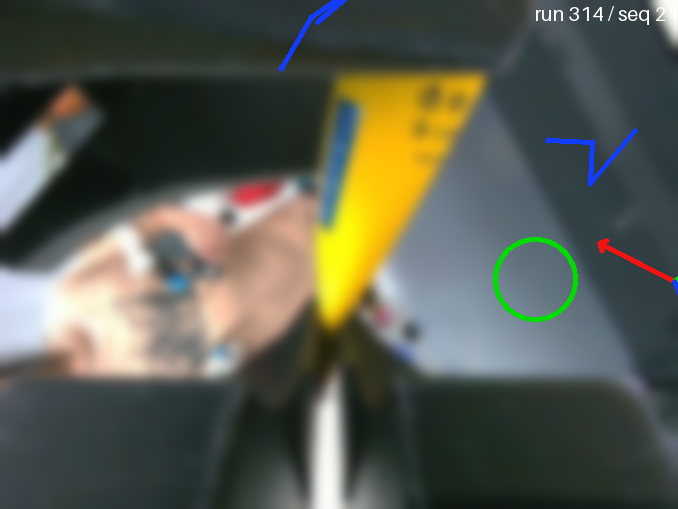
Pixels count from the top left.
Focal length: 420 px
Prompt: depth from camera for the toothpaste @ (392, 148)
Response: That's 93 millimetres.

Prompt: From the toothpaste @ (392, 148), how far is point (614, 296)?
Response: That's roughly 361 millimetres.

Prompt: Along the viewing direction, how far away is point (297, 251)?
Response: It's 965 millimetres away.

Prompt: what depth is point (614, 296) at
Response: Approximately 362 millimetres.

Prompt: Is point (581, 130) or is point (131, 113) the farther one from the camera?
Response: Point (581, 130) is further.

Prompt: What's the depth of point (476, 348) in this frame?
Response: Roughly 594 millimetres.

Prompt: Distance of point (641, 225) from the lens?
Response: It's about 315 millimetres away.

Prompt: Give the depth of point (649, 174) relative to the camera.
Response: Roughly 294 millimetres from the viewpoint.

